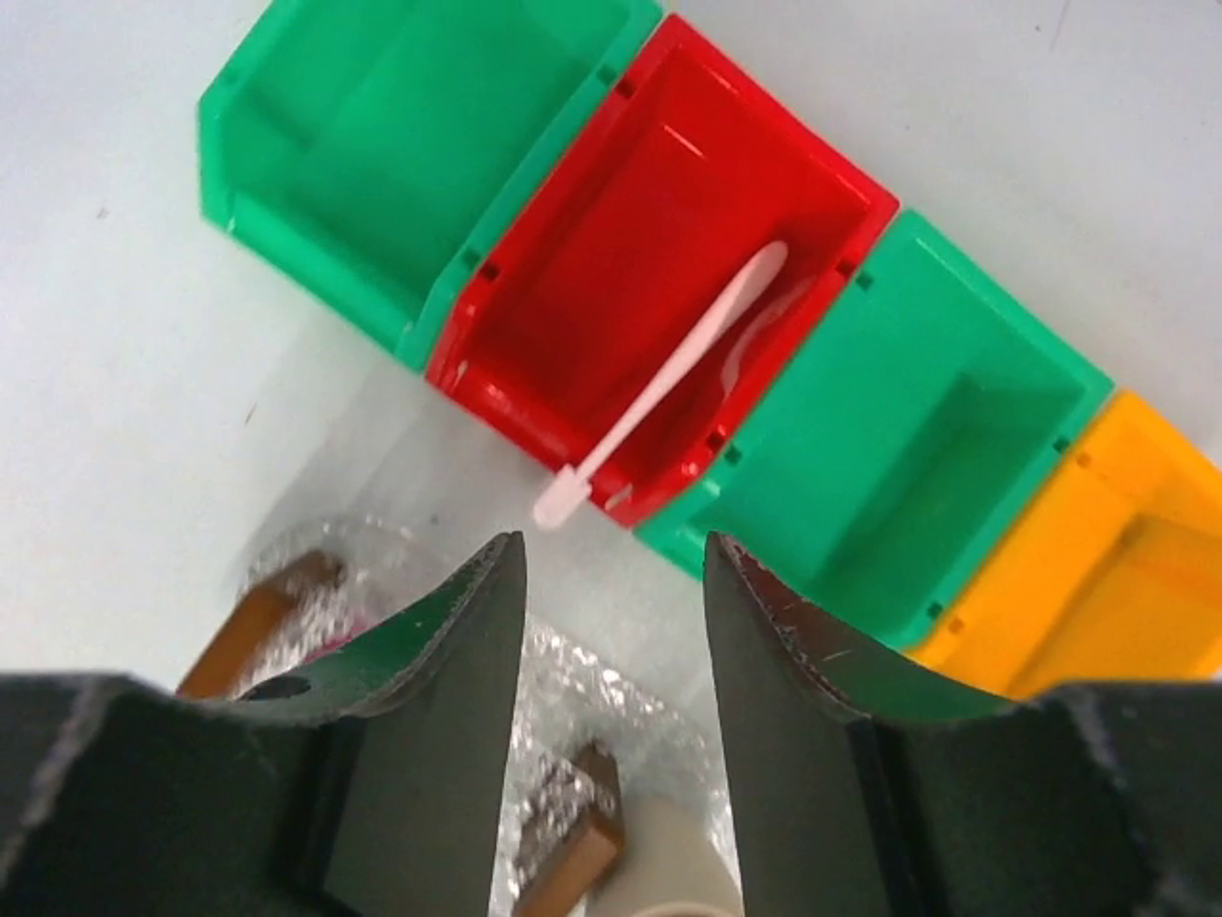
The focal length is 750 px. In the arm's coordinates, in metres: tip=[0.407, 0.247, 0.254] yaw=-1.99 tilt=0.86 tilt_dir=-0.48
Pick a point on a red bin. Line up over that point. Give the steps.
Red bin: pixel (631, 251)
Spot straight below the gripper: (593, 488)
Gap right in the picture ≈ 0.021 m
Gap up in the picture ≈ 0.117 m
Picture right, in the arm's axes = (cos(yaw), sin(yaw)) = (cos(-1.99), sin(-1.99)) = (-0.407, -0.913)
Picture up, in the arm's axes = (-sin(yaw), cos(yaw)) = (0.913, -0.407)
Move = gap right × picture right + gap up × picture up = 0.021 × (-0.407, -0.913) + 0.117 × (0.913, -0.407) = (0.098, -0.067) m
Target = tip + move = (0.407, 0.247) + (0.098, -0.067) = (0.505, 0.180) m
Distance to move = √(0.098² + (-0.067)²) = 0.119 m
Lined up to begin with (within 0.02 m)? 0.119 ≥ 0.02, so no
